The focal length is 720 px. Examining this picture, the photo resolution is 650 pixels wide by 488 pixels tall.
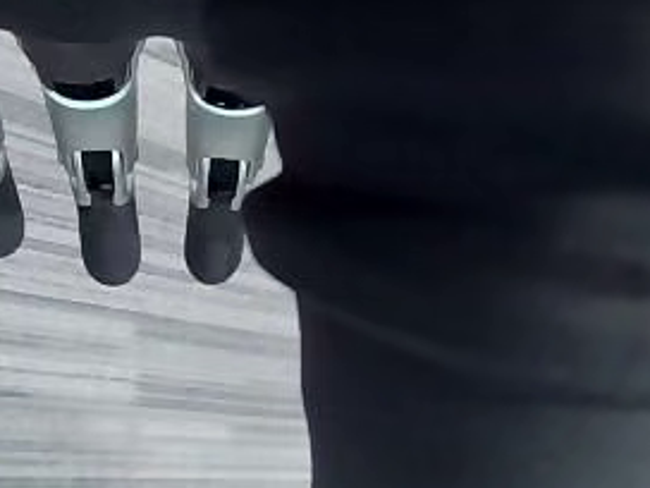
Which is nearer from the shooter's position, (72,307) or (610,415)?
(610,415)

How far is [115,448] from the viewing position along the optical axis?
632 mm

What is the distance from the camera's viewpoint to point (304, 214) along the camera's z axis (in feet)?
0.212

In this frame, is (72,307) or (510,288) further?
(72,307)

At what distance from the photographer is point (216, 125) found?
13.8cm

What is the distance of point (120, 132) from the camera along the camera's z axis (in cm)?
16.0

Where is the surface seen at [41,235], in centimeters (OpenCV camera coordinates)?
(-25.4, -0.8, 63.3)

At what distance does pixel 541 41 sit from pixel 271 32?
0.069 feet

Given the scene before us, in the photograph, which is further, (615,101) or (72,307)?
(72,307)

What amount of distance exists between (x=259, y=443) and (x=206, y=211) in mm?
631

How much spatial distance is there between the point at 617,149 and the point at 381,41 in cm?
1.9

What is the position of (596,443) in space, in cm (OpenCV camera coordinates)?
(2.1, 1.5, 5.6)

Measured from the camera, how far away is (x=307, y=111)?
0.064 metres

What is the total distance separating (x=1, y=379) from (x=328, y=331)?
586 millimetres

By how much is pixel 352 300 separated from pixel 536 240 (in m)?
0.015

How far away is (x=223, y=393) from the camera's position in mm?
735

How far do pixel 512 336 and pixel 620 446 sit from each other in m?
0.014

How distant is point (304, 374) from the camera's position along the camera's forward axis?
7.1 cm

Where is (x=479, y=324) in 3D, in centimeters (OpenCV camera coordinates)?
(1.1, 0.6, 5.3)

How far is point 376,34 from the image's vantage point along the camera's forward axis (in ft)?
0.190

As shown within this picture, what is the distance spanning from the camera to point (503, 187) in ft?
0.183
